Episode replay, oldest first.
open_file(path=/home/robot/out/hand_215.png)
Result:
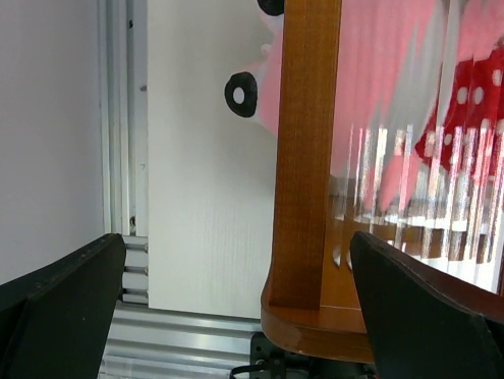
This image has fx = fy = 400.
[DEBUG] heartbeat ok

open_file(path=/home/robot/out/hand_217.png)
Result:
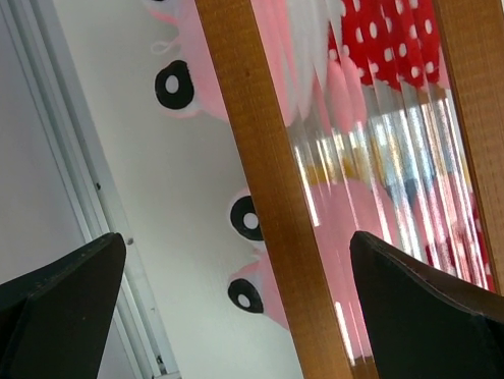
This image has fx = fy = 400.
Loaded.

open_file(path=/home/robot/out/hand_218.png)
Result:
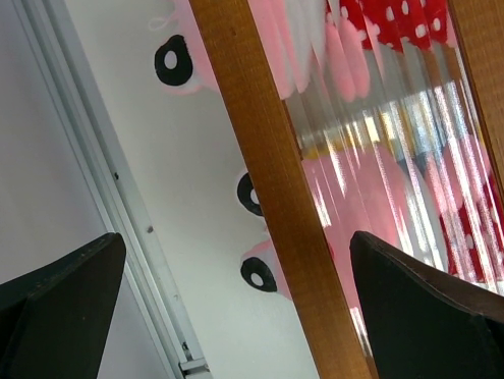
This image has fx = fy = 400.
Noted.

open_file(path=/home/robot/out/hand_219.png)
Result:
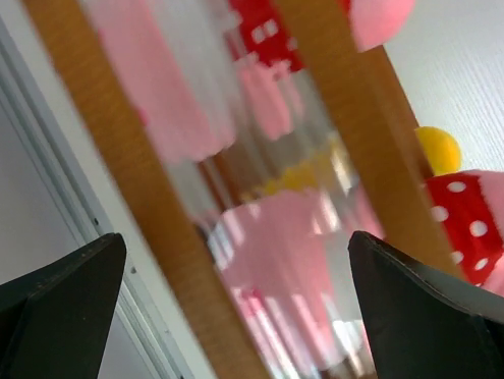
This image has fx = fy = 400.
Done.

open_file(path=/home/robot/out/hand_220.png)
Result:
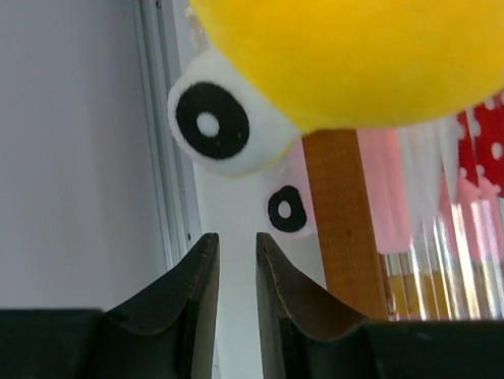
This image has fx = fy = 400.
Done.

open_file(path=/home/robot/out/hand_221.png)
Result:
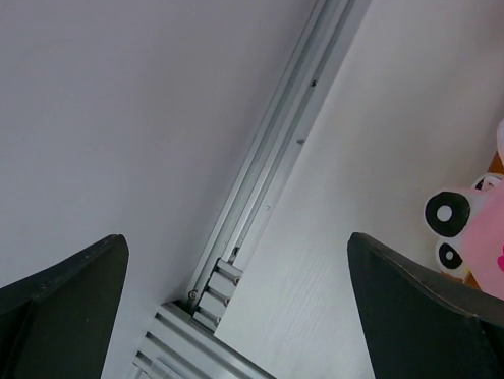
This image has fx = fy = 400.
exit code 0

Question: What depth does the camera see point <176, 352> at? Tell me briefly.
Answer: Its depth is about 0.506 metres.

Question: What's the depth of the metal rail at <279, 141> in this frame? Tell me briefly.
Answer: The camera is 0.515 metres from the metal rail at <279, 141>.

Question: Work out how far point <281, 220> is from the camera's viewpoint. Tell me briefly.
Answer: Its depth is about 0.481 metres.

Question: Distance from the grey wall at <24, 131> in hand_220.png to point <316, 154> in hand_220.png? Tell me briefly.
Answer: 0.311 metres or so.

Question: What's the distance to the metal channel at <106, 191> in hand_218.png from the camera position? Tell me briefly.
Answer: That's 0.488 metres.

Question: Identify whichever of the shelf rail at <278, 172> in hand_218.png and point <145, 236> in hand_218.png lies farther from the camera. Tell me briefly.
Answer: Point <145, 236> in hand_218.png is deeper.

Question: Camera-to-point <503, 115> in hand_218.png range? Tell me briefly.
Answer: Depth: 0.141 metres.

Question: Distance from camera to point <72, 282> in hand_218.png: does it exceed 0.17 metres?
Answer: No

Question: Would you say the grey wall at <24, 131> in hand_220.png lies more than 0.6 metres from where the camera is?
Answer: No

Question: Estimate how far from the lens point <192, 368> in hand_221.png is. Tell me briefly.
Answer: 0.496 metres, roughly.

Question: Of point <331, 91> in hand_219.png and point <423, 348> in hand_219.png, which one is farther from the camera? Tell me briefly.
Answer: Point <331, 91> in hand_219.png is deeper.

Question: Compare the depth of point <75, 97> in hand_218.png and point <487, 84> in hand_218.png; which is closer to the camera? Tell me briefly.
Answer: Point <487, 84> in hand_218.png, by the look of it.

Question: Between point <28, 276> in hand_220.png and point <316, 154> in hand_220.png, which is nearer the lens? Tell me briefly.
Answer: It's point <316, 154> in hand_220.png.

